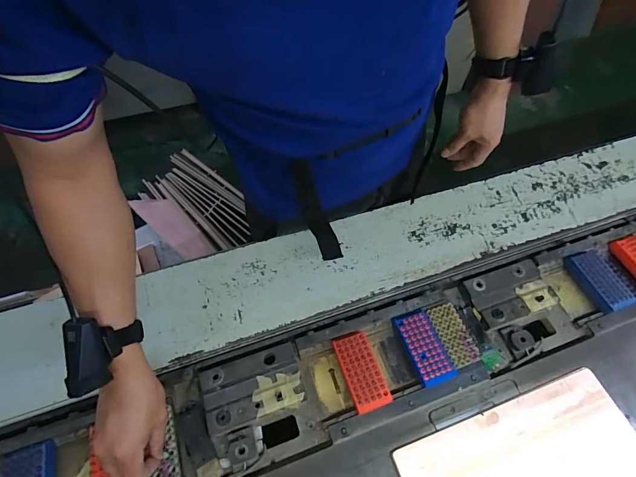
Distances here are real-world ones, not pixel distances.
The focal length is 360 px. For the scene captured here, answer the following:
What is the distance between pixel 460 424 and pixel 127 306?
1.589 feet

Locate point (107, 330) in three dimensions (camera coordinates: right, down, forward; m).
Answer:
(-0.230, 0.101, 0.393)

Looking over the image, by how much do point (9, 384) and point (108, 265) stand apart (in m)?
0.28

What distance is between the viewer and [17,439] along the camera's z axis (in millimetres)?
505

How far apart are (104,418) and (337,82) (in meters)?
0.43

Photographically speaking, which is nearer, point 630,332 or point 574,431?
point 574,431

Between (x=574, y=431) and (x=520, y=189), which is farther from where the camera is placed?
(x=520, y=189)

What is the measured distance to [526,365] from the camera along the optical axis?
22.87 inches

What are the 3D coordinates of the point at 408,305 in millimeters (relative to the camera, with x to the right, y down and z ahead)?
(156, 117, 624)

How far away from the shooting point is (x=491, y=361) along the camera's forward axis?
0.59 metres

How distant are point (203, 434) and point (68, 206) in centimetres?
36.2

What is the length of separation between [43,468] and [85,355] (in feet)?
0.83

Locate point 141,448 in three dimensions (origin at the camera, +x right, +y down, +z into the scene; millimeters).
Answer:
(-202, 241, 413)

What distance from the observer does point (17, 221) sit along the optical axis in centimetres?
163.3

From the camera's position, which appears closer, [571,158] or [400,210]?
[400,210]

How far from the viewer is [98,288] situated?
1.306 ft

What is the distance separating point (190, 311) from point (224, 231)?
0.42 meters

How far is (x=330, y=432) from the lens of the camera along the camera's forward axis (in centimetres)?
52.3

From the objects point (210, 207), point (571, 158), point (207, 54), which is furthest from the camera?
point (210, 207)

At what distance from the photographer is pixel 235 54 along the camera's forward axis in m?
0.27

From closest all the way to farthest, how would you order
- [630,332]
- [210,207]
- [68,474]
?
[68,474]
[630,332]
[210,207]

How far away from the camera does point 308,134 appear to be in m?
0.38

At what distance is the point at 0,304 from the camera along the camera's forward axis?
3.117ft
